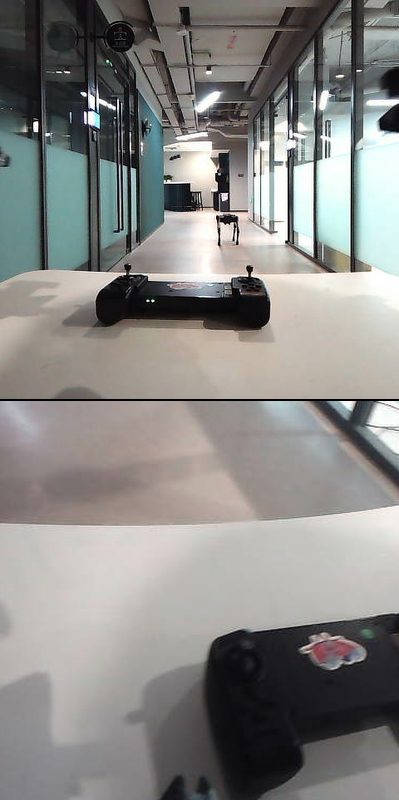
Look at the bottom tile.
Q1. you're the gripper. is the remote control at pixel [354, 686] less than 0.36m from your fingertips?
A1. yes

